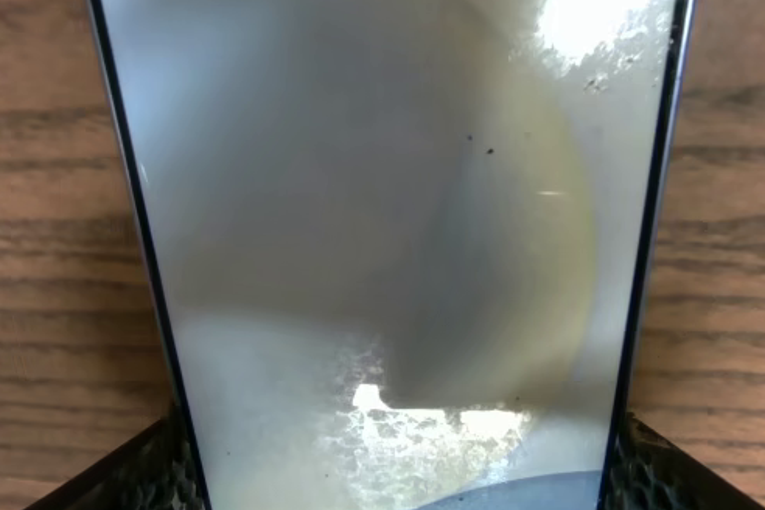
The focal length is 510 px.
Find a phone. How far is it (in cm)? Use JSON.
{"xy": [397, 137], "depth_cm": 7.1}
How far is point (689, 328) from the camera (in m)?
0.088
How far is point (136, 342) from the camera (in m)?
0.091
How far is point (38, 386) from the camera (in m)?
0.096
